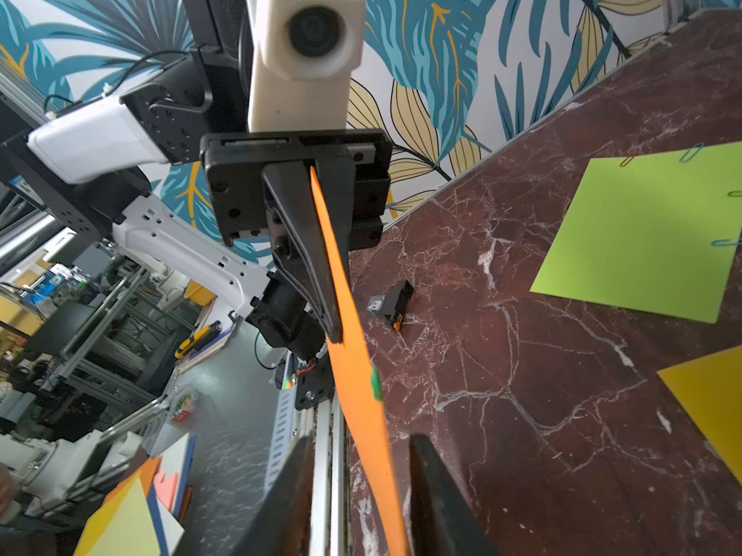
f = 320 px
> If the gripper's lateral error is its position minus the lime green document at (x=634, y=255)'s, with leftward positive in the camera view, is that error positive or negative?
Positive.
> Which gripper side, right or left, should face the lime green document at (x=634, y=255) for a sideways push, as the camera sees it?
Right.
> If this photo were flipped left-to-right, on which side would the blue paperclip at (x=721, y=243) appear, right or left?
Left.
